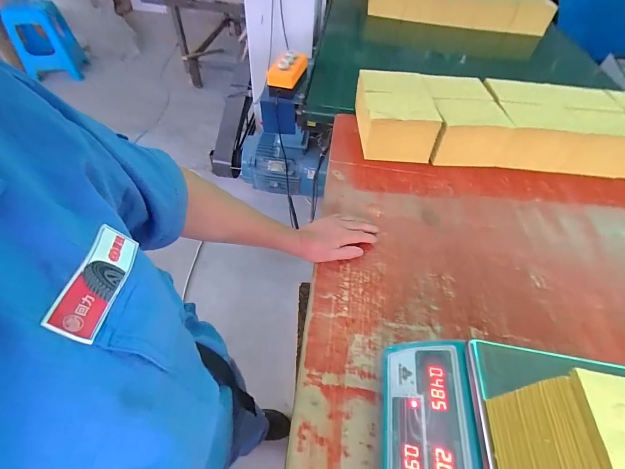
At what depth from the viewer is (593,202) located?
0.731 meters

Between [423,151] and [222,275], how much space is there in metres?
1.069

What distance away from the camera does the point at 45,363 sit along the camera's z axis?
15.8cm

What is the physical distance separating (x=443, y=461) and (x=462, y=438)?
0.032 m

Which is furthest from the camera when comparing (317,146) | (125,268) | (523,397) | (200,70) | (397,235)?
(200,70)

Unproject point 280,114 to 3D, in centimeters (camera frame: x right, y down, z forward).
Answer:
(-9.1, -34.3, 89.3)

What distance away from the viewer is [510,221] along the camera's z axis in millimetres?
664

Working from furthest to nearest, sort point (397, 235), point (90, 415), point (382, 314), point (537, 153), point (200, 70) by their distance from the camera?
point (200, 70) > point (537, 153) > point (397, 235) > point (382, 314) > point (90, 415)

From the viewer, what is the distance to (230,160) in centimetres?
160.1

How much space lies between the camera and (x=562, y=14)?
1703 mm

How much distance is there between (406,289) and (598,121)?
2.345 ft

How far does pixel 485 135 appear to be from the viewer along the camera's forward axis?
71.5 cm

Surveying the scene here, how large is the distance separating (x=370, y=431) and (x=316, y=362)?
0.108m

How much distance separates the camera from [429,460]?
336 mm

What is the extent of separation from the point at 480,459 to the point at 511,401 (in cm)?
7.7

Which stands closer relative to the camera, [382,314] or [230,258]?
[382,314]

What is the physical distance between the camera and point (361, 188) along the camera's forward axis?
706mm

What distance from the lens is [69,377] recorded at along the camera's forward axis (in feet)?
0.538

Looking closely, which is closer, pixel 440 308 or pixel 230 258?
pixel 440 308

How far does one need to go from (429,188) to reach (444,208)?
0.065 metres

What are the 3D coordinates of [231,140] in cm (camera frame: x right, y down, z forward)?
(-41.8, -48.6, 161.2)

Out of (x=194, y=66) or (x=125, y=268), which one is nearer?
(x=125, y=268)

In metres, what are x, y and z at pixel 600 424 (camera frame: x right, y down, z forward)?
(0.211, 0.139, 0.228)
